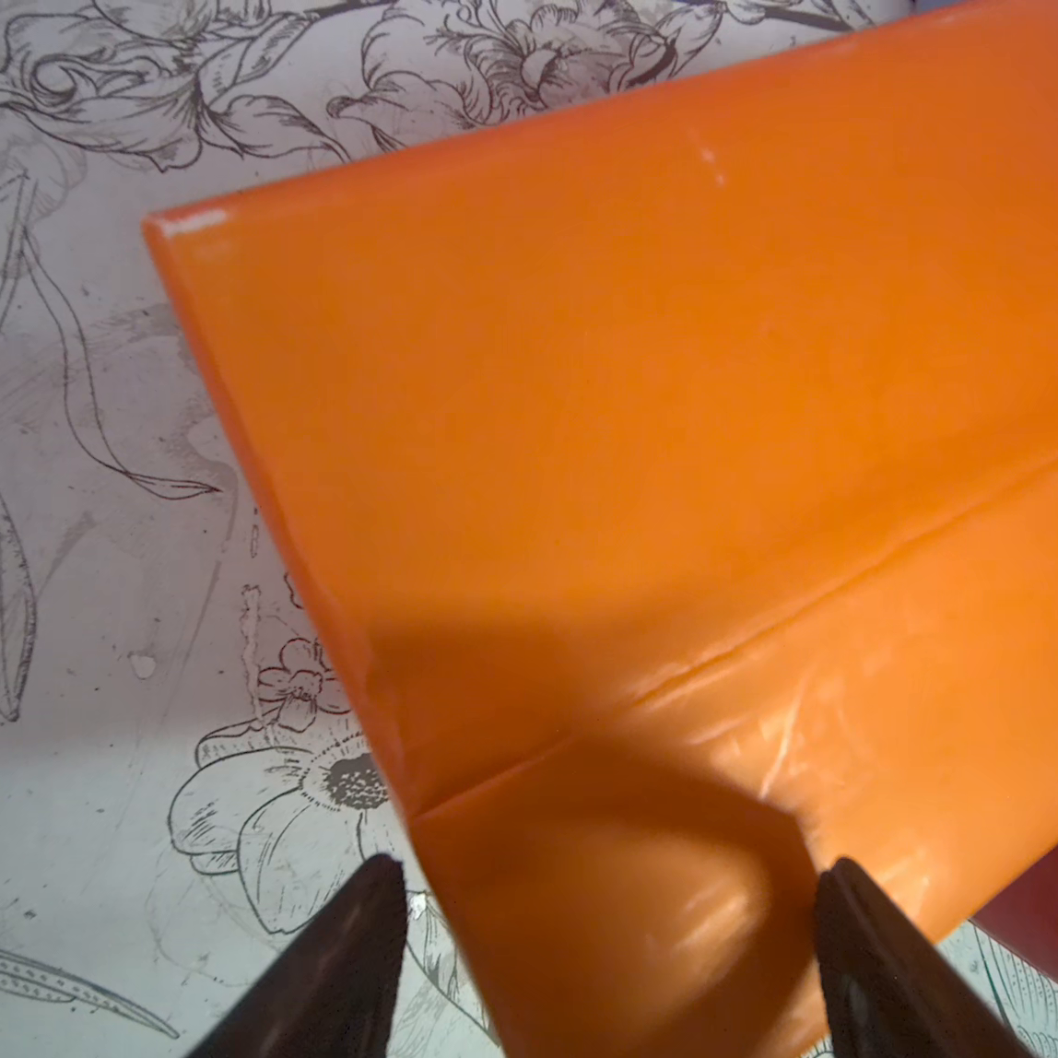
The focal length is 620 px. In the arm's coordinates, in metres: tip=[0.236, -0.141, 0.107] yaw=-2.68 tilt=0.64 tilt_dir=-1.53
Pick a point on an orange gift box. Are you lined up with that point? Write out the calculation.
Orange gift box: at (725, 417)
Spot straight below the gripper: (612, 893)
Gap right in the image ~ 0.015 m
Gap up in the image ~ 0.068 m
Image right, in the arm's axes = (cos(yaw), sin(yaw)) = (cos(-2.68), sin(-2.68)) = (-0.895, -0.445)
Image up, in the arm's axes = (-sin(yaw), cos(yaw)) = (0.445, -0.895)
Move = gap right * image right + gap up * image up = 0.015 * (-0.895, -0.445) + 0.068 * (0.445, -0.895) = (0.017, -0.068) m
New position = tip + move = (0.236, -0.141) + (0.017, -0.068) = (0.253, -0.209) m
Length of the move = sqrt(0.017**2 + (-0.068)**2) = 0.070 m
Lined up (within 0.02 m)? 0.070 >= 0.02, so no
